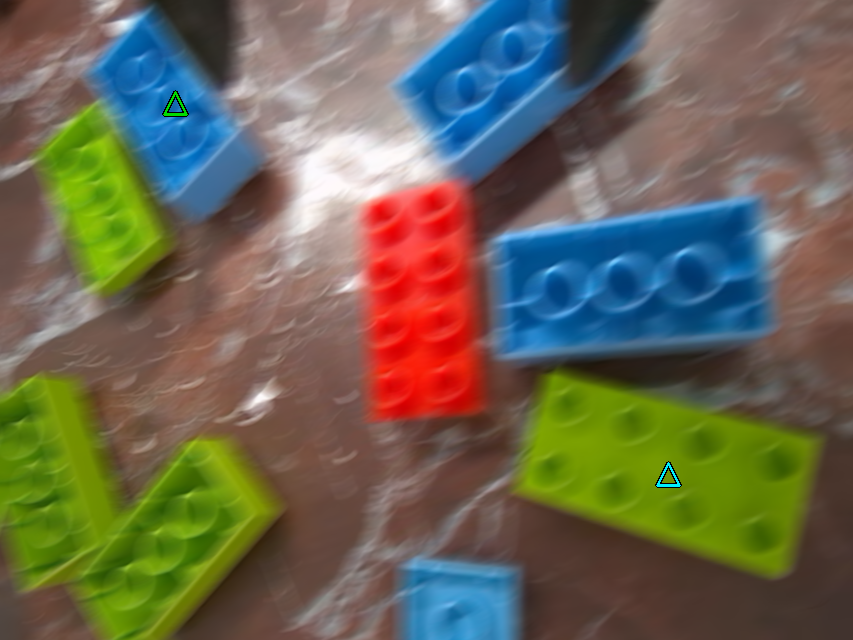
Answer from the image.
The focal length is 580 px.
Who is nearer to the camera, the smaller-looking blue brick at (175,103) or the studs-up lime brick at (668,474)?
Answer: The studs-up lime brick.
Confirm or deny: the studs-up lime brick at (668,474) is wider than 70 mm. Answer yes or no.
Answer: No.
